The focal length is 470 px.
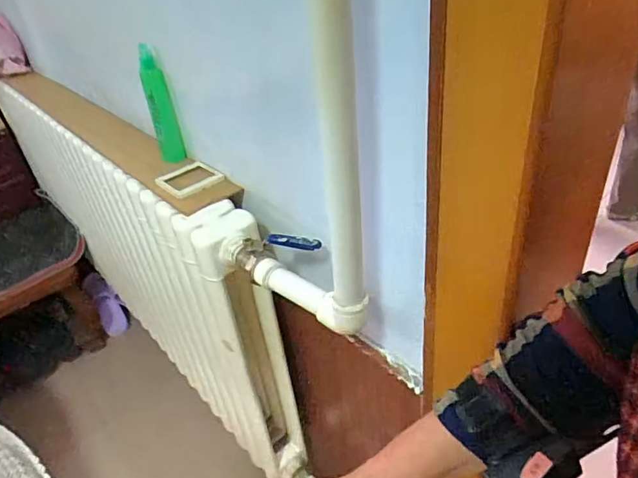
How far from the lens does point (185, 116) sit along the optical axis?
73.3 cm

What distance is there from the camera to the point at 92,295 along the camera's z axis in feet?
5.407

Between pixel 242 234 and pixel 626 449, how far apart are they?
0.503 m

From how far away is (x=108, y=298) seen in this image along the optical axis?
1.688 m

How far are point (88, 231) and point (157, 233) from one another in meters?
0.822

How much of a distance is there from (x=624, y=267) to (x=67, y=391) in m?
1.631

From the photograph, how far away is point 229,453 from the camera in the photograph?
141.8 centimetres

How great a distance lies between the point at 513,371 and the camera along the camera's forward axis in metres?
0.384

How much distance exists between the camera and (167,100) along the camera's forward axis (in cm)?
74.7

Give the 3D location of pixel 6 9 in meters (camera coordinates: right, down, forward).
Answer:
(-0.842, -0.618, 1.258)

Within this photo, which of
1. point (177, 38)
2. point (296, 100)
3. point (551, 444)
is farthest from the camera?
point (177, 38)

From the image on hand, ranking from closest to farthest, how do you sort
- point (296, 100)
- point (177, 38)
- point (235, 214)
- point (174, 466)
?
point (296, 100) → point (177, 38) → point (235, 214) → point (174, 466)

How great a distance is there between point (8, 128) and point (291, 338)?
1.321 meters

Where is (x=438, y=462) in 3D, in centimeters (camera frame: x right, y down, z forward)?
(9.5, 17.7, 38.4)

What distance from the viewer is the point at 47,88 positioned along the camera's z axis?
120.3 centimetres

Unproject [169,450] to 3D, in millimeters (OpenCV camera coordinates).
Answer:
(-426, 602, 1388)

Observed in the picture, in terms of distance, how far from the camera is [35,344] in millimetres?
1545

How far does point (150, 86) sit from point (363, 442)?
0.816m

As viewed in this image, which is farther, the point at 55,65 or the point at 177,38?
the point at 55,65

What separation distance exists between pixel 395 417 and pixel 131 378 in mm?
1043

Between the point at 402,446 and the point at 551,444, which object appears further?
the point at 402,446

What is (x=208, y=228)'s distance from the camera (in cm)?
67.6

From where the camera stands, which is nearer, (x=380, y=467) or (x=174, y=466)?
(x=380, y=467)
